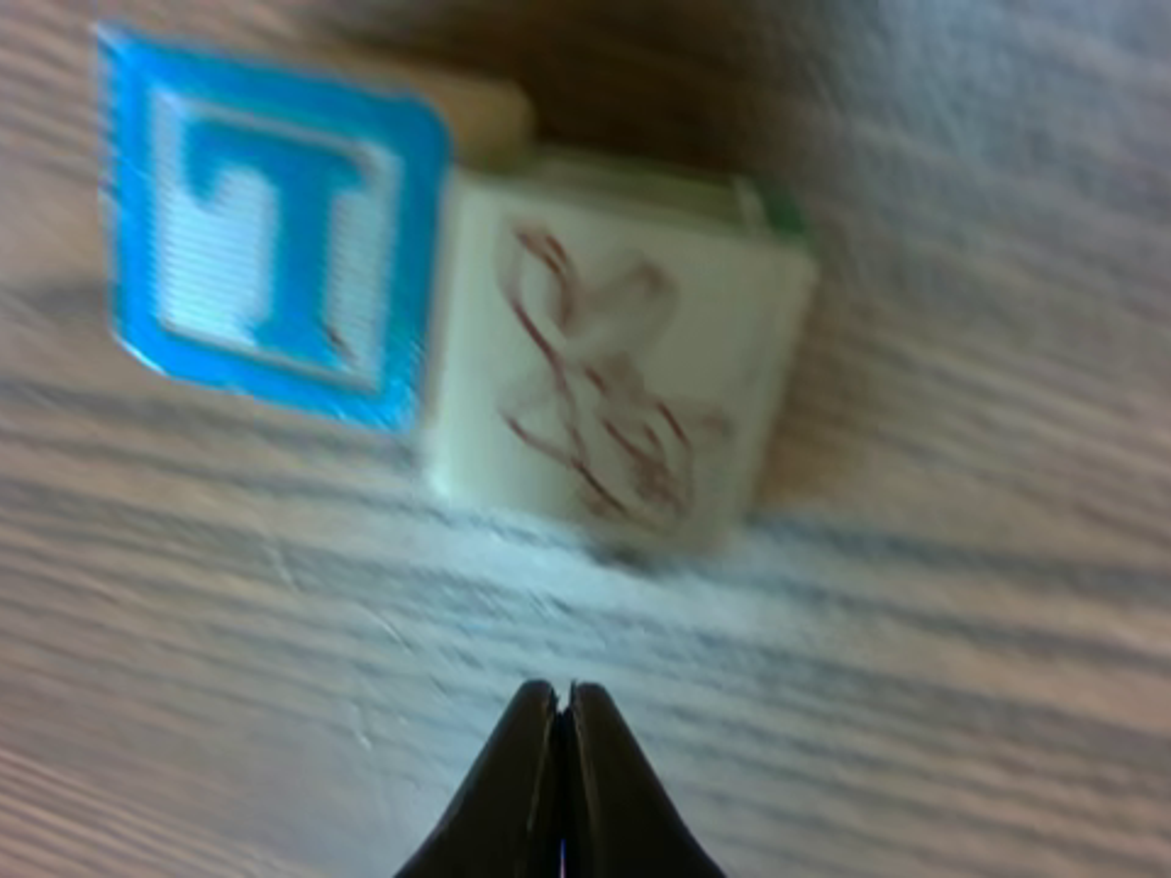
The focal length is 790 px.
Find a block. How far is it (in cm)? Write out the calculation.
Pixel: (628, 281)
Endpoints: (441, 324), (783, 379)
Apparent span = sqrt((783 - 441)^2 + (379 - 324)^2) = 346 px
Actual span ≈ 3.0 cm
Depth = focal length * actual span / apparent span = 790 * 3.0 / 346 = 6.8 cm
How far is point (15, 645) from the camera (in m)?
0.146
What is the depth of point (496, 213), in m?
0.065
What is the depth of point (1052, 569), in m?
0.100
